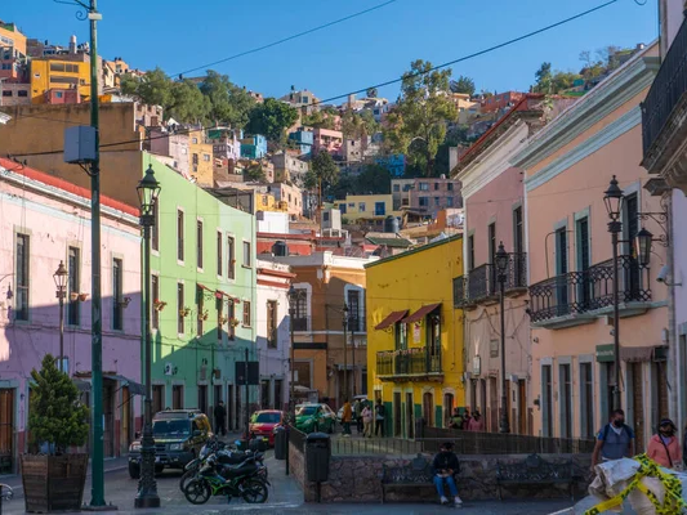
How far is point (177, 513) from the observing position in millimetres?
21495

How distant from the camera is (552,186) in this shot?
31.3 metres

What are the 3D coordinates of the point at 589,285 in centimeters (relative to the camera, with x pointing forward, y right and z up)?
(2783, 496, -56)

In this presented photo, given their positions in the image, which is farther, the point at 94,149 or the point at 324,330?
the point at 324,330

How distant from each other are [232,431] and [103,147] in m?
13.9

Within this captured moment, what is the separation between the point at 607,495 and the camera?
12.4 m

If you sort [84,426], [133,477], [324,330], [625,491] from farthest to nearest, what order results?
[324,330] > [133,477] > [84,426] > [625,491]

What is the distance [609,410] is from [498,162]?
37.0 ft

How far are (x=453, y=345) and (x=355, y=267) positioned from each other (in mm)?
29002

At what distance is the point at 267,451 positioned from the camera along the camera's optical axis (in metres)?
44.2

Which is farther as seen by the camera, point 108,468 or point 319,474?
point 108,468

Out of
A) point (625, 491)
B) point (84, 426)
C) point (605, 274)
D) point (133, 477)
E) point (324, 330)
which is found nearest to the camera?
point (625, 491)

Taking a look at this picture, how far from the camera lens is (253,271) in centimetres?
5857

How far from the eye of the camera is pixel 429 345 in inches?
1806

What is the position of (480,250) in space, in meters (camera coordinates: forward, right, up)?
(38.96, 3.85, 0.20)

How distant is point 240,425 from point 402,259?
10978mm

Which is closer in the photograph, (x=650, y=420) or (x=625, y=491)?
(x=625, y=491)

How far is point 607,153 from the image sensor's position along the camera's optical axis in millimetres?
27169

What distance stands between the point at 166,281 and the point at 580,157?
20617 mm

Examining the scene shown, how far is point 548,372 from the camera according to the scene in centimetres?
3239

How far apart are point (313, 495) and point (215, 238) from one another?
3102 cm

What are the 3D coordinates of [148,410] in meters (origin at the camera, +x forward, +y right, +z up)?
(23.33, -3.28, -2.57)

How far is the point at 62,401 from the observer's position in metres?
21.3
